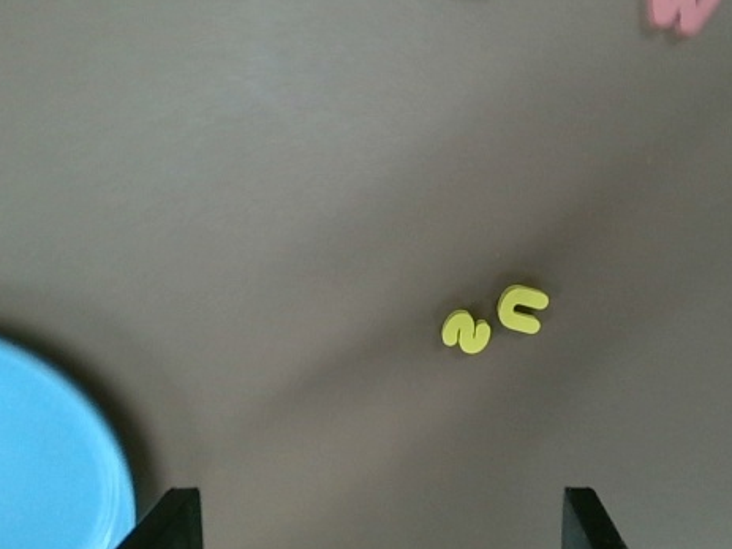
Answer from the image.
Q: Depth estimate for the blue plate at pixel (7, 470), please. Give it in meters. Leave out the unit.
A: 0.347
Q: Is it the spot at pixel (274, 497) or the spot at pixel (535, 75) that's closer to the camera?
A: spot at pixel (535, 75)
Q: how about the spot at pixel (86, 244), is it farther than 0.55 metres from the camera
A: No
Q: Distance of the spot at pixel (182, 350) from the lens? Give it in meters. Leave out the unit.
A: 0.335
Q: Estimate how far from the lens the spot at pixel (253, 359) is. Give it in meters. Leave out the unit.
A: 0.336
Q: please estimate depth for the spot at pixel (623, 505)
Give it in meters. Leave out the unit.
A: 0.350
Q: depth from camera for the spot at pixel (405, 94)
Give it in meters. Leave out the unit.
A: 0.302
